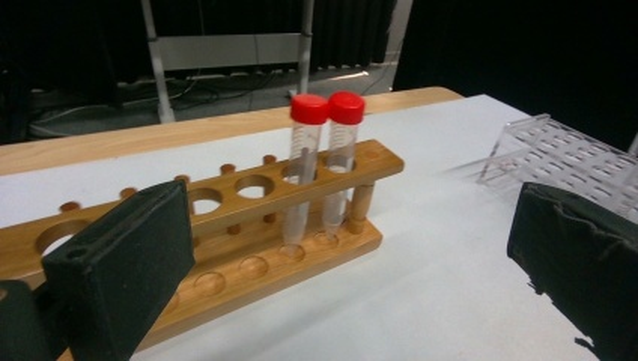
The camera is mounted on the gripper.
Prompt: Could a parallel gripper set to 1 centimetre close around the red cap at [309, 106]? (yes/no)
Response: No.

Prompt: How far into the scene is the red cap at [309, 106], counting from the camera (centimetres)?
Response: About 17.2 centimetres.

